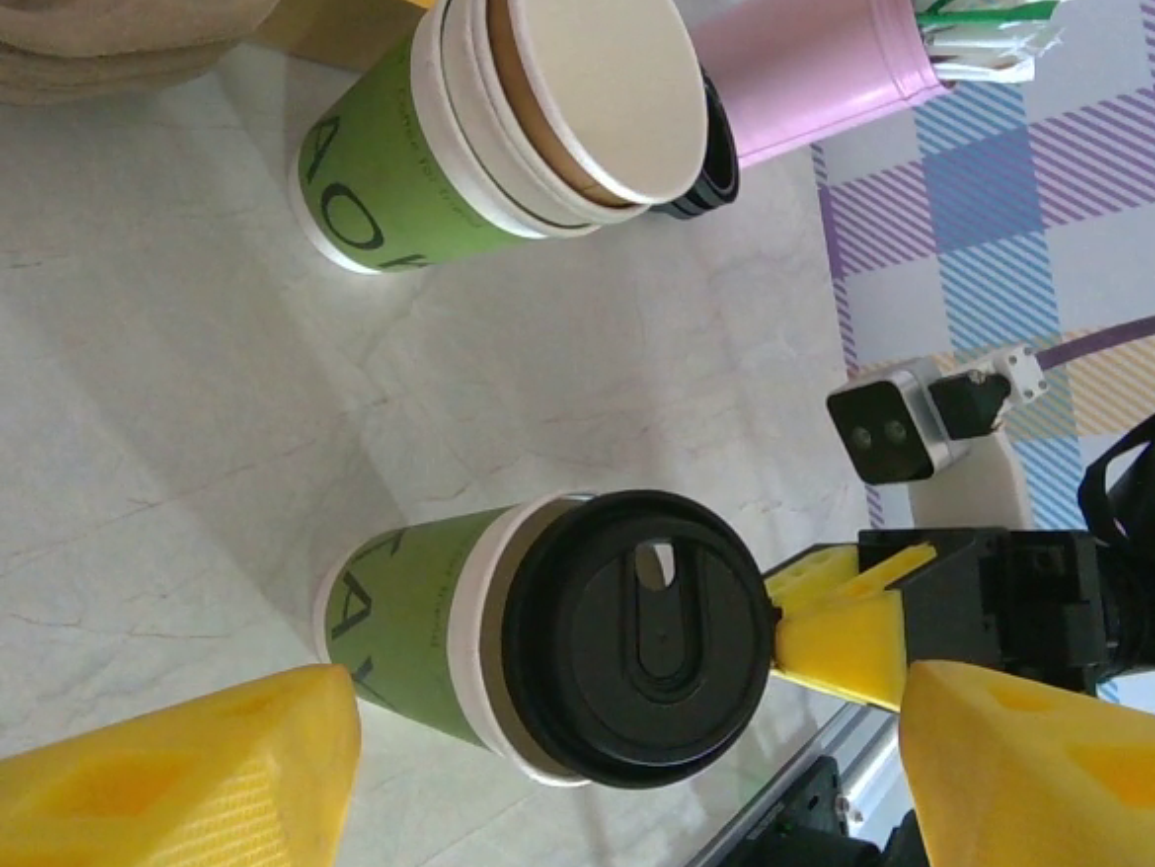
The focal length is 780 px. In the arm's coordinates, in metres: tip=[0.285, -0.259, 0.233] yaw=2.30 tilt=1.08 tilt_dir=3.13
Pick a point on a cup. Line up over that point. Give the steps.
Cup: at (581, 636)
Going straight down, the gripper lands at: (41, 655)
Error right in the image ≈ 0.093 m
Error up in the image ≈ 0.005 m
Image right, in the arm's axes = (cos(yaw), sin(yaw)) = (cos(2.30), sin(2.30)) = (-0.666, 0.746)
Image up, in the arm's axes = (-sin(yaw), cos(yaw)) = (-0.746, -0.666)
Move = error right × image right + error up × image up = 0.093 × (-0.666, 0.746) + 0.005 × (-0.746, -0.666) = (-0.066, 0.066) m
Target = tip + move = (0.285, -0.259) + (-0.066, 0.066) = (0.219, -0.193) m
Length of the move = √((-0.066)² + 0.066²) = 0.093 m
Lined up before moving (within 0.02 m)? 0.093 ≥ 0.02, so no
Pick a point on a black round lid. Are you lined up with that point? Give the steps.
Black round lid: at (634, 672)
Going straight down, the gripper lands at: (41, 655)
Error right in the image ≈ 0.109 m
Error up in the image ≈ -0.005 m
Image right, in the arm's axes = (cos(yaw), sin(yaw)) = (cos(2.30), sin(2.30)) = (-0.666, 0.746)
Image up, in the arm's axes = (-sin(yaw), cos(yaw)) = (-0.746, -0.666)
Move = error right × image right + error up × image up = 0.109 × (-0.666, 0.746) + (-0.005) × (-0.746, -0.666) = (-0.069, 0.085) m
Target = tip + move = (0.285, -0.259) + (-0.069, 0.085) = (0.216, -0.174) m
Length of the move = √((-0.069)² + 0.085²) = 0.109 m
Lined up (within 0.02 m)? 0.109 ≥ 0.02, so no
